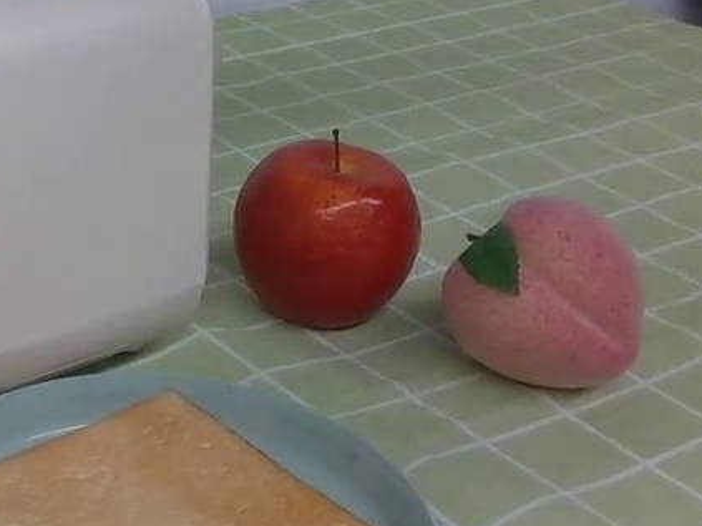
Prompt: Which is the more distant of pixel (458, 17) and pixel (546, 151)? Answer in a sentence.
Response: Pixel (458, 17) lies farther out.

